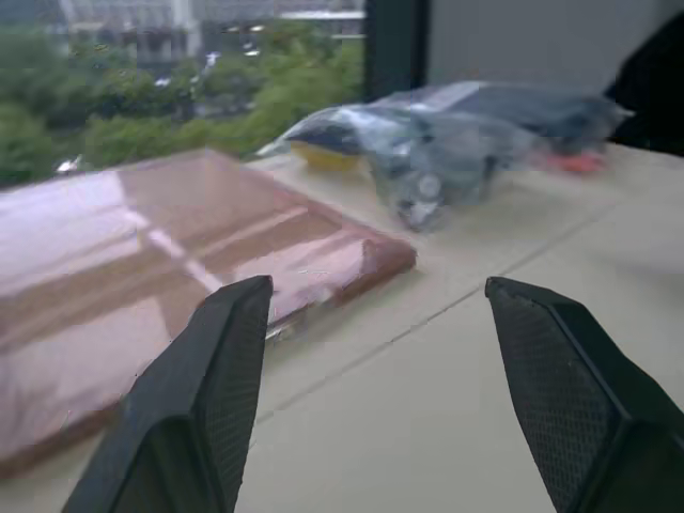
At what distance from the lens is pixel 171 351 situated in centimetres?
6.9

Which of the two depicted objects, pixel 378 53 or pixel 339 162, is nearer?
pixel 339 162

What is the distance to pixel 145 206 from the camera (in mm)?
408

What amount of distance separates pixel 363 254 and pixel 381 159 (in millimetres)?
109

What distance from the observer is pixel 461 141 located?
0.413m

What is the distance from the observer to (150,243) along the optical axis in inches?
13.74

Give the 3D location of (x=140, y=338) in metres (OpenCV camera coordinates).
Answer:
(-0.125, 0.050, 0.255)

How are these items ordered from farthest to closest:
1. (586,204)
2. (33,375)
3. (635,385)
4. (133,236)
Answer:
(586,204) > (133,236) > (33,375) > (635,385)

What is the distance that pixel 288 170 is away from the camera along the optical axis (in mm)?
504

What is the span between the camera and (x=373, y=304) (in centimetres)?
29.9

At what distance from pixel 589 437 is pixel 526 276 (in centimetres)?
28.6

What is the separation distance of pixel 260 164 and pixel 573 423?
1.620 ft

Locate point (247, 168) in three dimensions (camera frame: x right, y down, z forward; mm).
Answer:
(-115, -107, 499)

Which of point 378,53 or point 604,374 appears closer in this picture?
point 604,374

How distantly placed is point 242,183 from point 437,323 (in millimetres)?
275

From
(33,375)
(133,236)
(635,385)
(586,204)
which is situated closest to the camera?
(635,385)

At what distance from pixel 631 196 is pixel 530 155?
0.134 m

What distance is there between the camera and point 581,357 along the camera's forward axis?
6.5 cm

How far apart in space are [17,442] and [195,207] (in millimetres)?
249

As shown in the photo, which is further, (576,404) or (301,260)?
(301,260)

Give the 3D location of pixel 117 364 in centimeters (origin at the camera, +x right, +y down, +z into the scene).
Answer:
(-13.0, 6.2, 23.8)

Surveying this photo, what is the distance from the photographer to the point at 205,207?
15.91 inches

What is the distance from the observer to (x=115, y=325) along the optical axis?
0.865ft
